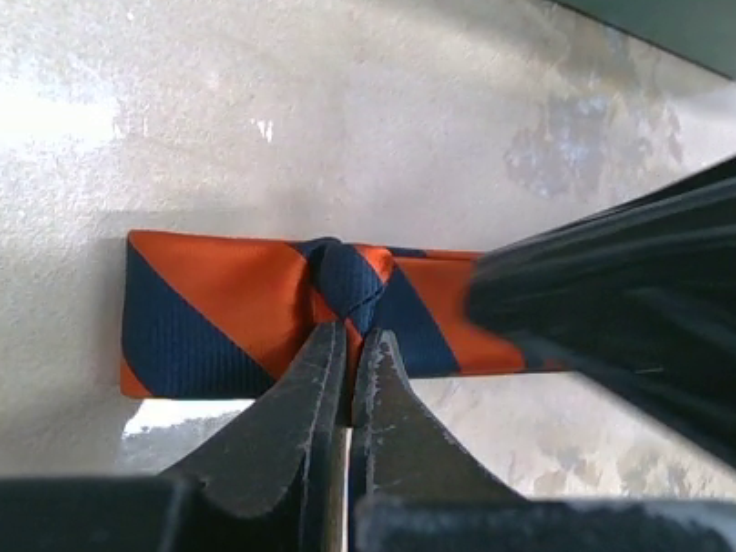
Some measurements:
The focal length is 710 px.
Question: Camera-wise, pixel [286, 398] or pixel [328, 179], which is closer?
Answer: Closer: pixel [286, 398]

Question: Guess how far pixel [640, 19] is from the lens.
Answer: Estimated at 26.7 cm.

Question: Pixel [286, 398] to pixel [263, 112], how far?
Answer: approx 10.0 cm

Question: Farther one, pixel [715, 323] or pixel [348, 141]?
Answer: Pixel [348, 141] is the farther one.

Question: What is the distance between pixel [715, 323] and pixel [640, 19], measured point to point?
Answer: Roughly 17.8 cm in a straight line.

